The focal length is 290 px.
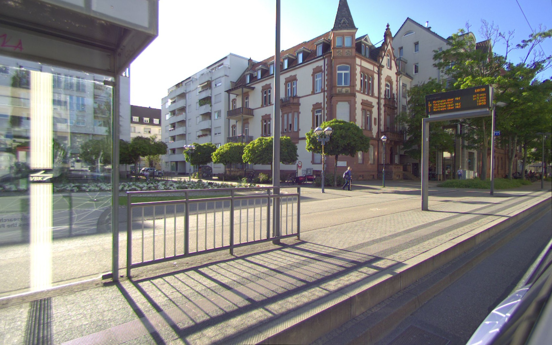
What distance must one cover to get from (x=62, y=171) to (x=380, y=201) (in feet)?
92.6

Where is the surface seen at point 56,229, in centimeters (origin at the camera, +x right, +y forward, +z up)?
(-529, 701, -142)

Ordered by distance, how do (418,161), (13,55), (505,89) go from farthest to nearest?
(418,161) → (505,89) → (13,55)

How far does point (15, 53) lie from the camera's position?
8.62 ft

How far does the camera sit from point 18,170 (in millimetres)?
24642

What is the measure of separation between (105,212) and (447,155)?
46.8 meters

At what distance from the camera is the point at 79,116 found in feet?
141

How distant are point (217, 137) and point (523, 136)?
41339 millimetres

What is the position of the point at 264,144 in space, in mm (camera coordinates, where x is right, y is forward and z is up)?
(-760, 26832, 2232)

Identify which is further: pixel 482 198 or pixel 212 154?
pixel 212 154

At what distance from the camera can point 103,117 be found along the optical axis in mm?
47070

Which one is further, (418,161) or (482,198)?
(418,161)

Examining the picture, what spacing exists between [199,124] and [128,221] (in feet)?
155

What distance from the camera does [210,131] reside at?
5520 centimetres

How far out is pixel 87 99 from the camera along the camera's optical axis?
43603mm

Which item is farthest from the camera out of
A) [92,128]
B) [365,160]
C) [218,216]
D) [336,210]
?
[92,128]

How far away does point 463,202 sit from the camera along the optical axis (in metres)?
10.7

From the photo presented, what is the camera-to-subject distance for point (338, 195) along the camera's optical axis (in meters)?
15.2

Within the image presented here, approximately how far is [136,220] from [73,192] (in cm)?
812

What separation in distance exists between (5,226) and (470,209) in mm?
12666

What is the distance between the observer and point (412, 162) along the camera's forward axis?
35.8 meters

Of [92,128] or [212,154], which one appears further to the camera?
[92,128]

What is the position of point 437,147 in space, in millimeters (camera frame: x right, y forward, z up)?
(18558, 32078, 2372)
